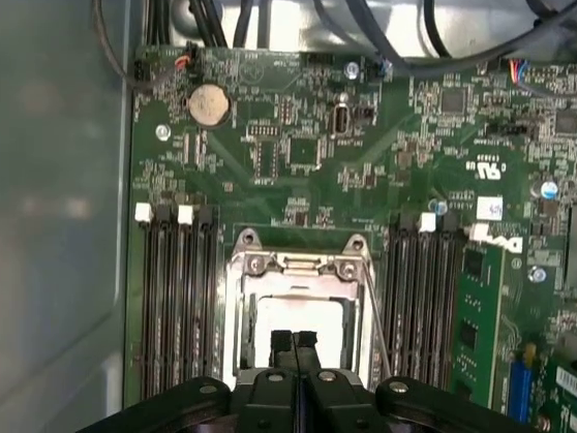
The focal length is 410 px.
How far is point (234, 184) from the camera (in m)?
0.210
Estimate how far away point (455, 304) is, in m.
0.203
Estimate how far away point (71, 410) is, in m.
0.169
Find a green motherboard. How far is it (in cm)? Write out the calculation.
Pixel: (463, 175)
Opposite edges: (128, 228), (570, 247)
Size in the image = sqrt((570 - 128)^2 + (247 - 228)^2) = 442 px
Real size ≈ 22.7 cm
Depth = focal length * real size / size in the image = 410 * 22.7 / 442 = 21.1 cm
